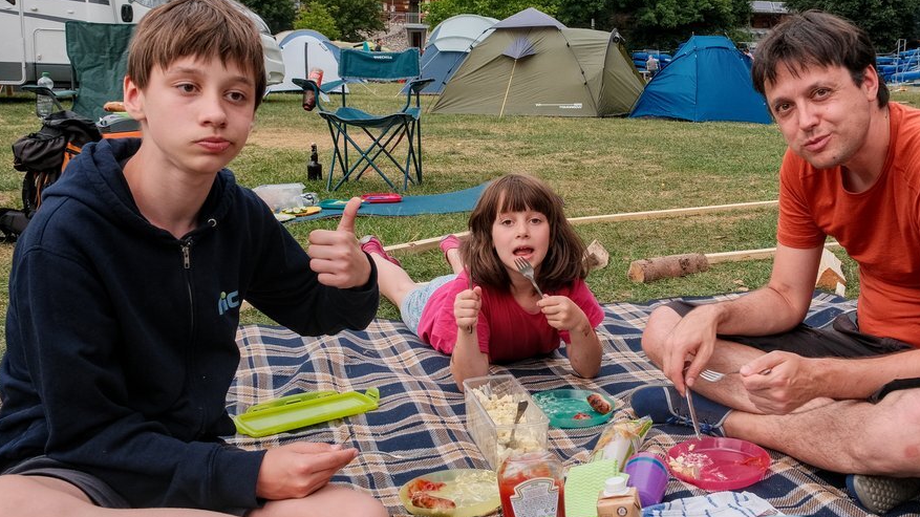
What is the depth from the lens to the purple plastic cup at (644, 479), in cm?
261.3
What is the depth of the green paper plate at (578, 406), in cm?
331.6
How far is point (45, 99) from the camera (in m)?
6.598
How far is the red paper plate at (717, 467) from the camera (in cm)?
279.7
